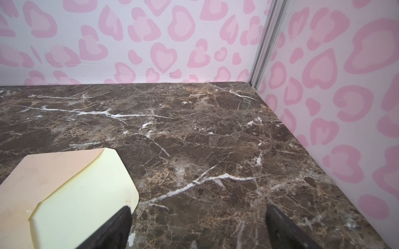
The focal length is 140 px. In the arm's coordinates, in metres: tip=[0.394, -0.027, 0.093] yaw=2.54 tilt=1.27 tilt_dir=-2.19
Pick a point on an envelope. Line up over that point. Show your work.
Envelope: at (54, 194)
Going straight down, the gripper lands at: (193, 234)
Gap right in the image ≈ -0.176 m
Gap up in the image ≈ 0.038 m
Image right, in the arm's axes = (cos(yaw), sin(yaw)) = (cos(2.54), sin(2.54)) = (-0.824, 0.566)
Image up, in the arm's axes = (-sin(yaw), cos(yaw)) = (-0.566, -0.824)
Move = gap right × image right + gap up × image up = -0.176 × (-0.824, 0.566) + 0.038 × (-0.566, -0.824) = (0.124, -0.131) m
Goal = tip + move = (0.394, -0.027) + (0.124, -0.131) = (0.518, -0.158) m
Distance to move = √(0.124² + (-0.131)²) = 0.180 m
Lined up already (within 0.02 m)? 0.180 ≥ 0.02, so no
